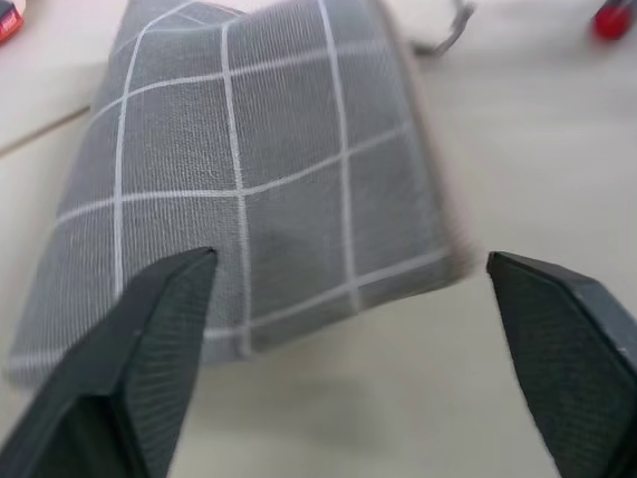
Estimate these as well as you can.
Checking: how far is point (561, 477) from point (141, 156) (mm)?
136 millimetres

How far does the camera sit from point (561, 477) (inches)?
Point (561, 477) sits about 2.9 inches away.

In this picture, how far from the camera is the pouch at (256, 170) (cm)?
About 13.7 centimetres.

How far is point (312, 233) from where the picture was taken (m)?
Roughly 0.124 metres from the viewpoint.

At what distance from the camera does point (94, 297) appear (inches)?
I'd estimate 4.8 inches.

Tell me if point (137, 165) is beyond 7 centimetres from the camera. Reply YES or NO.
YES.

